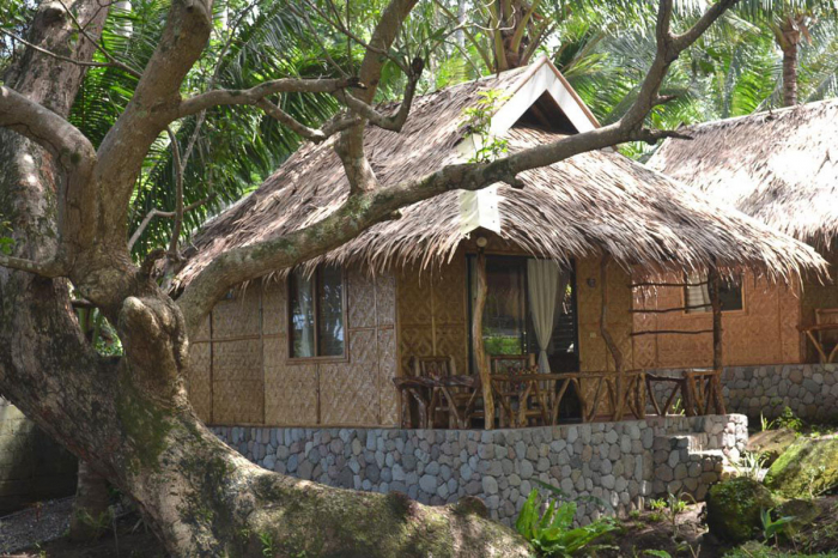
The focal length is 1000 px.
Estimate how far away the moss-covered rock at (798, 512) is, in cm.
845.3
